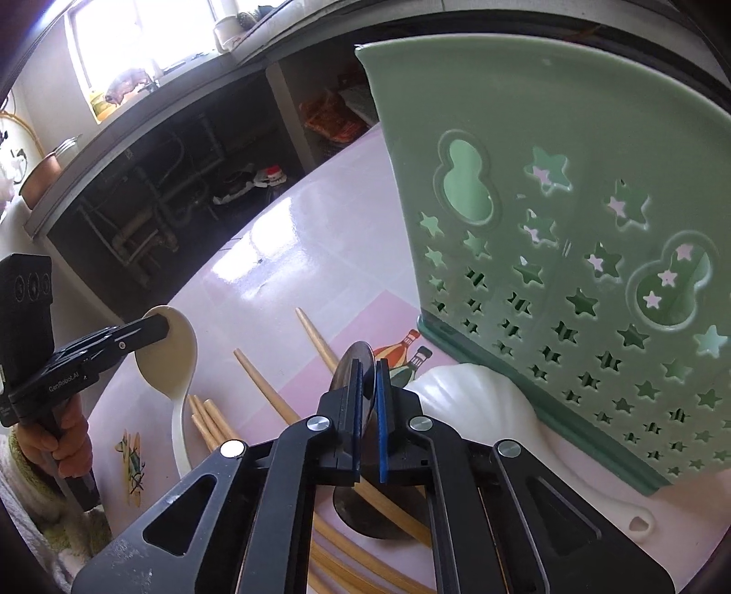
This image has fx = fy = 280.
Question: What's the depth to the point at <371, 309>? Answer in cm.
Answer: 18.0 centimetres.

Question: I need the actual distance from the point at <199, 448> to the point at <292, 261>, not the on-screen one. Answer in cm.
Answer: 16.8 centimetres.

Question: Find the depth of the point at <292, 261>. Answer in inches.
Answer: 9.2 inches.

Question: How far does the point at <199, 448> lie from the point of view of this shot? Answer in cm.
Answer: 14.1 centimetres.

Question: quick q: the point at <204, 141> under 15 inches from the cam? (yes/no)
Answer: No.

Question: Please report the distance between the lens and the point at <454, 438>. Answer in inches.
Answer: 2.8 inches.

